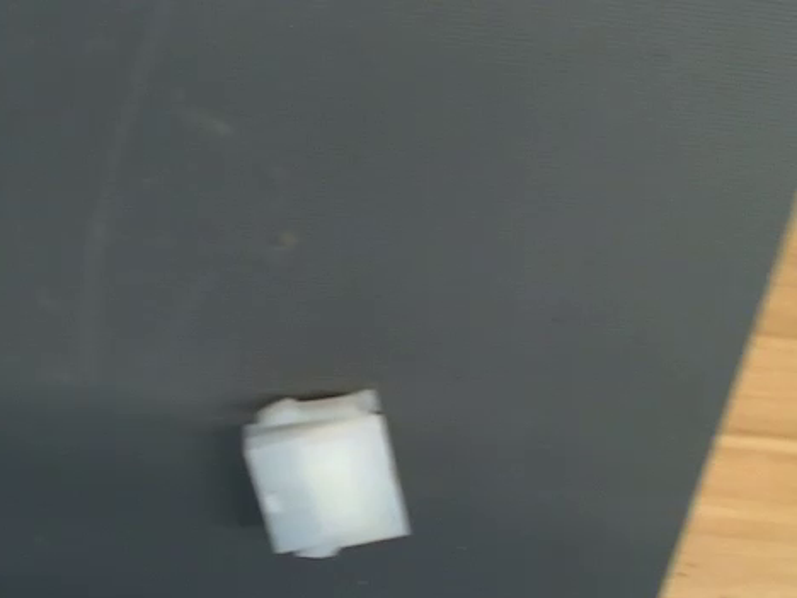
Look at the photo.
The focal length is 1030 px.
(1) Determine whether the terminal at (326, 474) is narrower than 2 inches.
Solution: Yep.
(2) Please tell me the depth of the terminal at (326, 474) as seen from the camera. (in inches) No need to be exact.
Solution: 7
